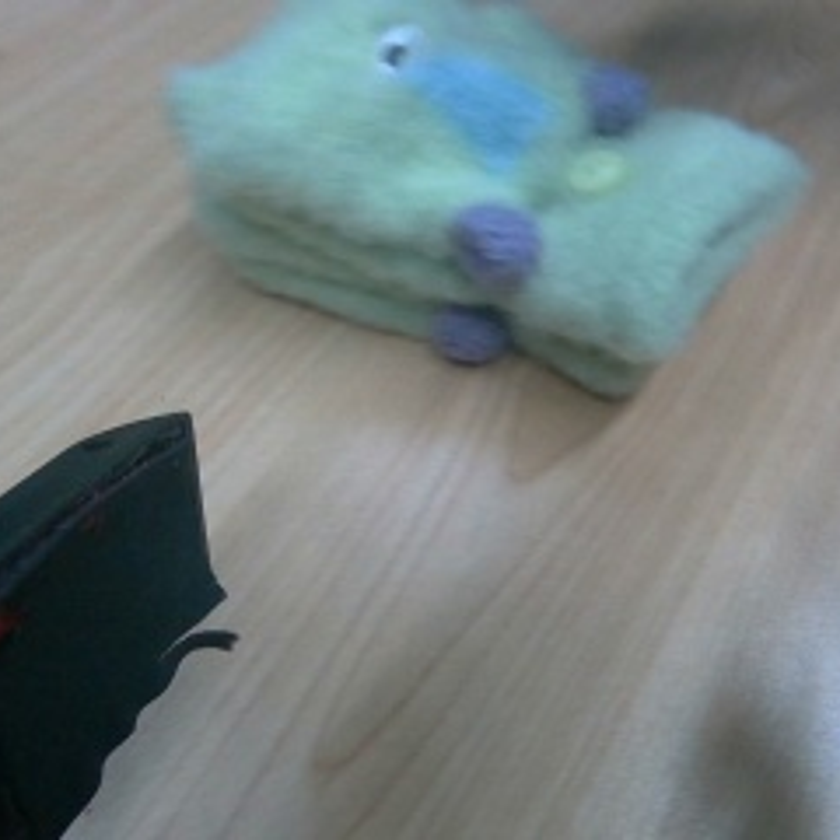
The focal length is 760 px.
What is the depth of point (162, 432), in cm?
8.2
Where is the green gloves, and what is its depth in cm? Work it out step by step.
Location: (495, 180)
Endpoints: (179, 71), (728, 272)
Span in pixels = sqrt((728 - 179)**2 + (272 - 71)**2) = 585 px
Physical span ~ 11.2 cm
Depth = focal length * physical span / span in pixels = 760 * 11.2 / 585 = 14.6 cm
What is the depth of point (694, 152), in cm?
14.4
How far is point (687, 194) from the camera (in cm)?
13.7
